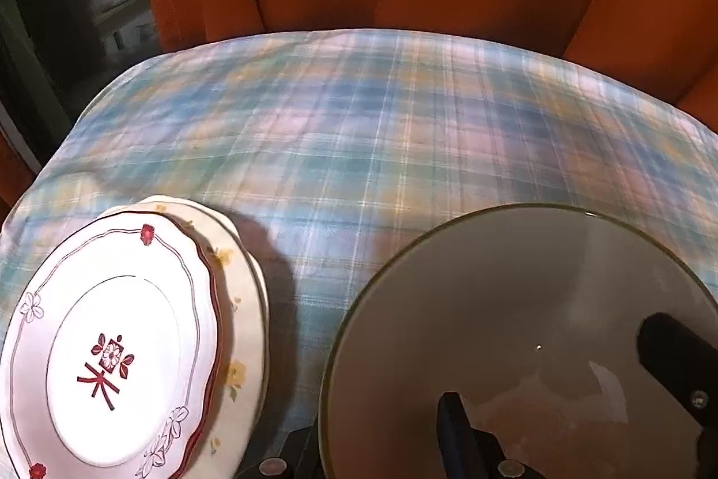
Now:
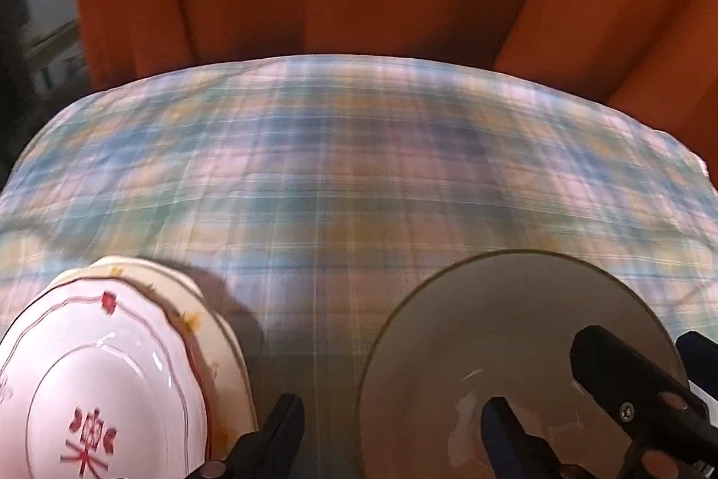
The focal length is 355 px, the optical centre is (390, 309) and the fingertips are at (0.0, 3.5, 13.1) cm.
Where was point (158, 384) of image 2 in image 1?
[180, 315]
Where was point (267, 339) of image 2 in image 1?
[299, 289]
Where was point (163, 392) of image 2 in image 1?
[183, 322]
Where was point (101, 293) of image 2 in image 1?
[141, 226]
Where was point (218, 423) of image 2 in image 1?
[228, 355]
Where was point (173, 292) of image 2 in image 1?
[211, 230]
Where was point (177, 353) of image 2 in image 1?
[201, 285]
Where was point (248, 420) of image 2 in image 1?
[259, 359]
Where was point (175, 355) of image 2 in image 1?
[199, 287]
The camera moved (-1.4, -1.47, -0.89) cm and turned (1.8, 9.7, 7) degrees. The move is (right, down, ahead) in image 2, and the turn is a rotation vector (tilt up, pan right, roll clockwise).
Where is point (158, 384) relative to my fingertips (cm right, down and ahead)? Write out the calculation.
In image 1: (180, 315)
Lens distortion: too large to triangulate
Depth ≈ 13.7 cm
Right of the camera ≈ -10.8 cm
Down from the camera ≈ 3.5 cm
Offset = (right, down, depth) − fingertips = (-10.8, 3.5, 13.7) − (0.0, 3.5, 13.1) = (-10.8, 0.0, 0.6) cm
Between the fingers? no
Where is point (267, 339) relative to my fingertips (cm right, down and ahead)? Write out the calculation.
In image 1: (299, 289)
Lens distortion: too large to triangulate
Depth ≈ 19.8 cm
Right of the camera ≈ -7.1 cm
Down from the camera ≈ 1.8 cm
Offset = (right, down, depth) − fingertips = (-7.1, 1.8, 19.8) − (0.0, 3.5, 13.1) = (-7.1, -1.7, 6.7) cm
Between the fingers? no
